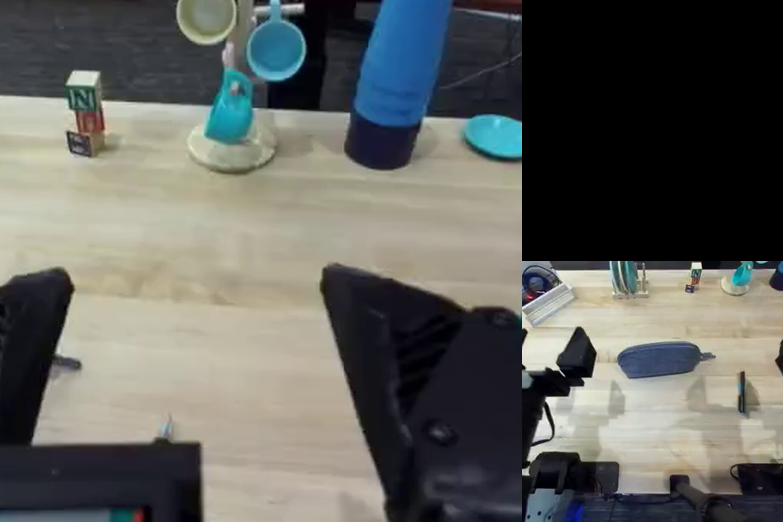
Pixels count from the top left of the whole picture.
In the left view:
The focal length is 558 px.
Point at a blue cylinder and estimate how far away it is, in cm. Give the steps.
Location: (407, 66)
Edges: (365, 51), (437, 76)
Span in pixels = sqrt((437 - 365)^2 + (76 - 51)^2) = 76 px
Physical span ≈ 7.2 cm
Distance = focal length * physical span / span in pixels = 558 * 7.2 / 76 = 52.9 cm
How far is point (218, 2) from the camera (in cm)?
51.0
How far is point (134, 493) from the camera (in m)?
0.092
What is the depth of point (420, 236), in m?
0.529
